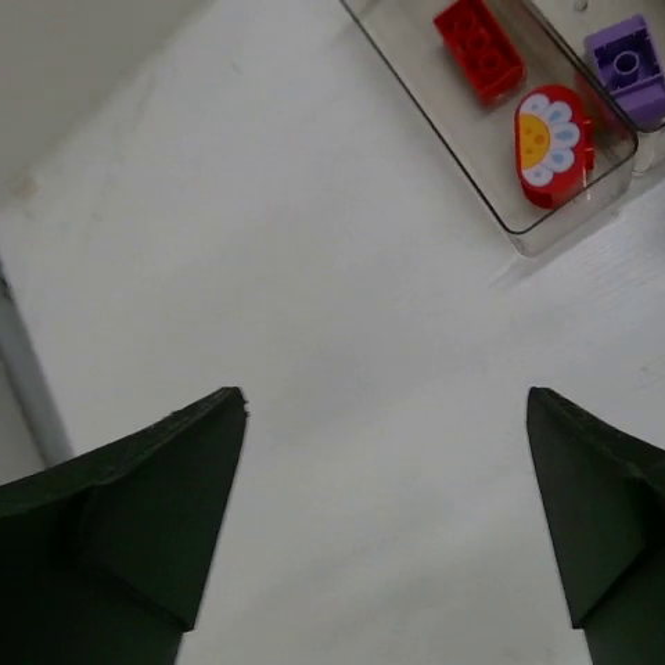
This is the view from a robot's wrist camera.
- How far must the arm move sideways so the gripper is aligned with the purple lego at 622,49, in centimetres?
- 13.3 cm to the right
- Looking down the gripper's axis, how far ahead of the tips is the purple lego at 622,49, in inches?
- 9.5 in
